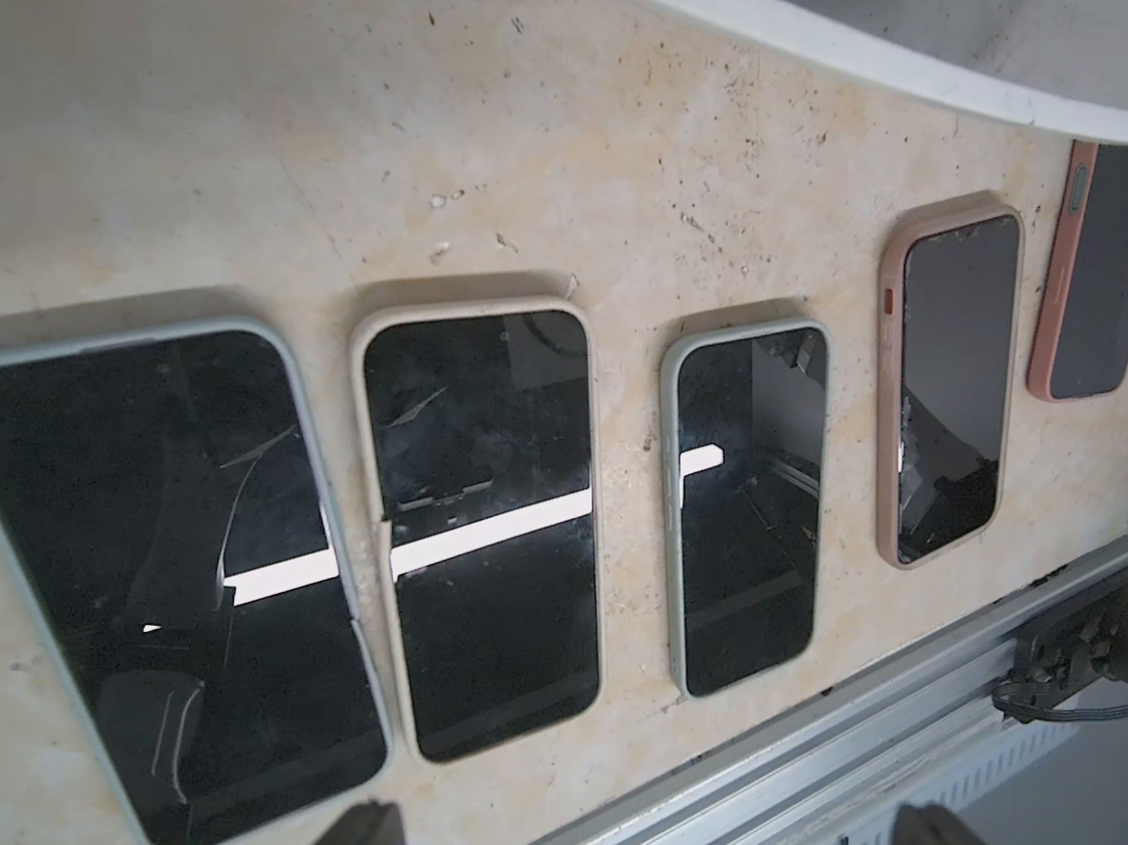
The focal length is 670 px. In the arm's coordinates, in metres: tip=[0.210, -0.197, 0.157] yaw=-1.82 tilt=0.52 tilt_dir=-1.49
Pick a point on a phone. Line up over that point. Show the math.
Phone: pixel (145, 470)
Spot straight below the gripper: (415, 487)
Offset right in the picture: about -0.066 m
Offset up in the picture: about 0.016 m
Picture right, in the arm's axes = (cos(yaw), sin(yaw)) = (cos(-1.82), sin(-1.82)) = (-0.247, -0.969)
Picture up, in the arm's axes = (-sin(yaw), cos(yaw)) = (0.969, -0.247)
Move = offset right * picture right + offset up * picture up = -0.066 * (-0.247, -0.969) + 0.016 * (0.969, -0.247) = (0.032, 0.060) m
Goal = tip + move = (0.210, -0.197) + (0.032, 0.060) = (0.242, -0.137) m
Distance to move = sqrt(0.032^2 + 0.060^2) = 0.068 m
Lined up before moving (within 0.02 m)? 0.068 >= 0.02, so no
